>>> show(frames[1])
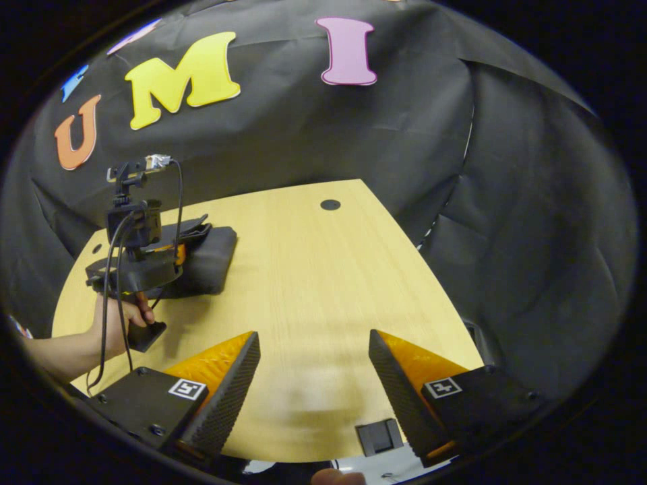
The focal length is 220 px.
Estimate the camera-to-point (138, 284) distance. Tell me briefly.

Roughly 0.147 m.

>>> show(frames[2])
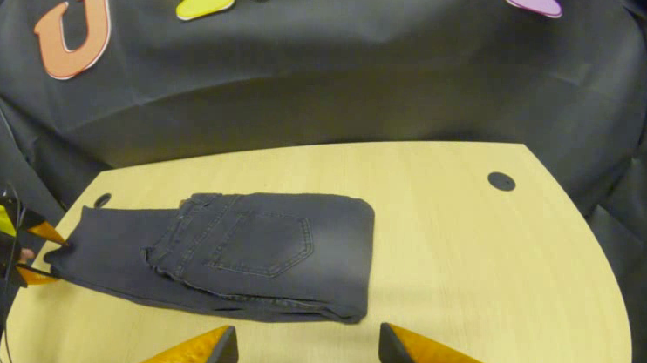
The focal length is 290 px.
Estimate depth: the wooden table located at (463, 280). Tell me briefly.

It's 0.264 m away.

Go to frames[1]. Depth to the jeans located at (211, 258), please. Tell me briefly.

0.349 m.

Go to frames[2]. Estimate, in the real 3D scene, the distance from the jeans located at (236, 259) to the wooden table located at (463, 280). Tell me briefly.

Roughly 0.254 m in a straight line.

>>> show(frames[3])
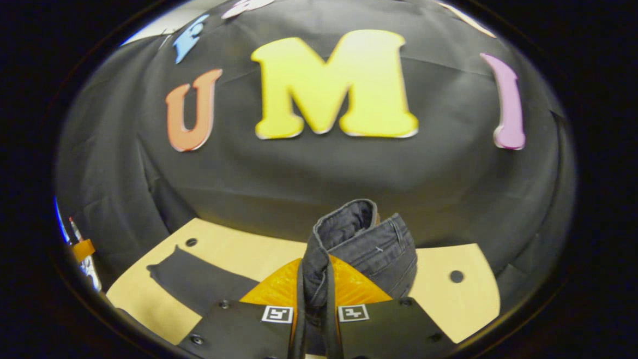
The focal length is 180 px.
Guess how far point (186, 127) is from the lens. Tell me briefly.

I'd estimate 0.383 m.

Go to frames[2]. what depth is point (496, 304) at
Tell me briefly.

Approximately 0.231 m.

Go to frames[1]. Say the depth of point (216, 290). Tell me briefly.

It's about 0.320 m away.

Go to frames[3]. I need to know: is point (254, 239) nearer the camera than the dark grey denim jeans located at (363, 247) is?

No.

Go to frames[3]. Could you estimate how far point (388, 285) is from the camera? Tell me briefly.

Its depth is about 0.105 m.

